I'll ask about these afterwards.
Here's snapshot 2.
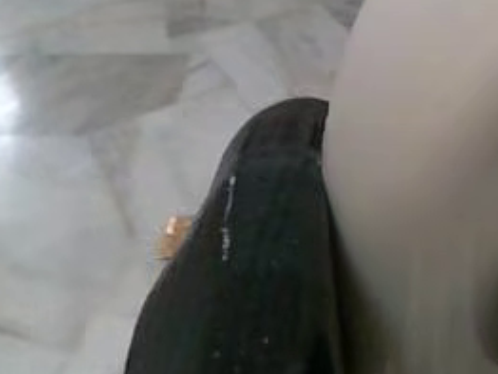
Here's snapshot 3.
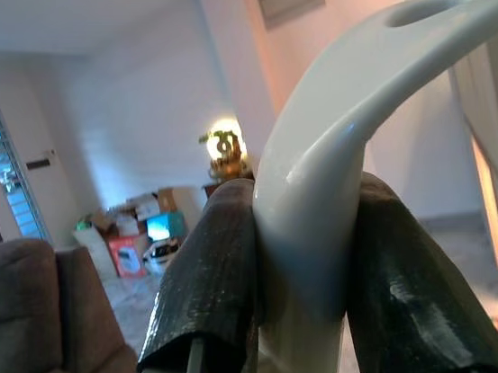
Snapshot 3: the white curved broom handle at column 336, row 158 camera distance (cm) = 6.0
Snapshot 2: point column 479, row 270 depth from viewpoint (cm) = 6.7
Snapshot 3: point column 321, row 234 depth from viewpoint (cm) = 6.5
